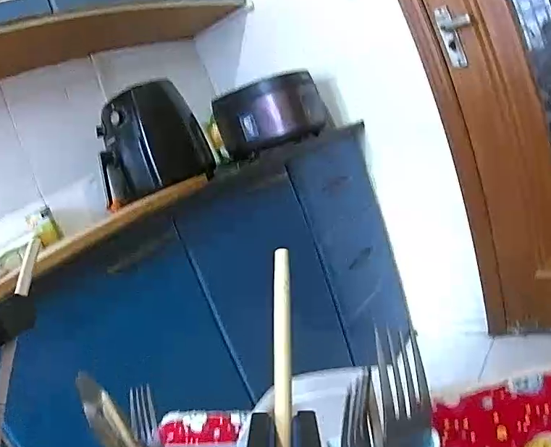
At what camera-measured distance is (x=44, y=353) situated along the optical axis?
23.53 inches

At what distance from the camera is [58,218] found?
1.138 metres

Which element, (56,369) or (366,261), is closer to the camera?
(56,369)

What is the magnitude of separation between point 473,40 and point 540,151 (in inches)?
14.13

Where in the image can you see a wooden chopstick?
(281,331)

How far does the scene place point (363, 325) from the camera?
4.229 ft

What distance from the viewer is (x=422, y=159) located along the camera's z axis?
1.313 meters

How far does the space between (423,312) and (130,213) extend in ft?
3.738

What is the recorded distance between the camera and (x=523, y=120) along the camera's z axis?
1080 mm

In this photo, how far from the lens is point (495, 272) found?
1.282m

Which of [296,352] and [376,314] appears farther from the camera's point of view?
[376,314]

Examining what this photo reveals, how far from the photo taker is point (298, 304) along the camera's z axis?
1072 millimetres

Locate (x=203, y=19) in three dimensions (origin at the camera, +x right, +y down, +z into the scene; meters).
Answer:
(-0.244, -0.727, 1.430)

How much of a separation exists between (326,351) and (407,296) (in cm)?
52.1

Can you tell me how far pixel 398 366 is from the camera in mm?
182

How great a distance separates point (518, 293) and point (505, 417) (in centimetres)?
110.9

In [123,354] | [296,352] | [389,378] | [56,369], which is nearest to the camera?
[389,378]

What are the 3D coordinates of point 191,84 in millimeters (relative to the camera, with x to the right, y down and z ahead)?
(-308, -528, 1592)

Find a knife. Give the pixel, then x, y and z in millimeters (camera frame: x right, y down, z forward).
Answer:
(126,446), at (-94, 135, 239)
